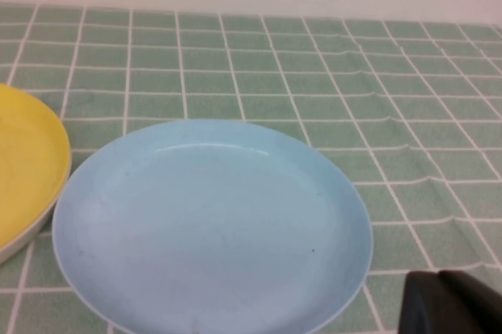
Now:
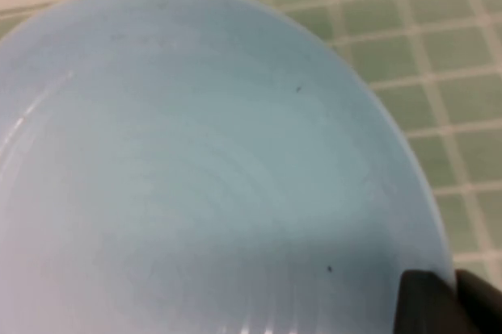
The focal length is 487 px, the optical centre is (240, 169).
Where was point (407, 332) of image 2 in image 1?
on the gripper
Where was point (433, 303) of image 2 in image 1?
on the gripper
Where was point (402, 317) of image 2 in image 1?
on the gripper
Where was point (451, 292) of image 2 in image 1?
on the gripper
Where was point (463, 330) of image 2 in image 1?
on the gripper
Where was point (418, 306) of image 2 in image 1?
on the gripper
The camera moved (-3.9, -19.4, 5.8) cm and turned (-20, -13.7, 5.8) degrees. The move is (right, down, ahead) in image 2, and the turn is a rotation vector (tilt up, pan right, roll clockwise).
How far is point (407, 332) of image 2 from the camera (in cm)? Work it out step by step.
In image 1: it moves with the camera, so can't triangulate
Depth by eye: about 10.3 cm
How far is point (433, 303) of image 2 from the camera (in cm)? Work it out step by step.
In image 1: it moves with the camera, so can't triangulate
Depth by eye: about 9.4 cm
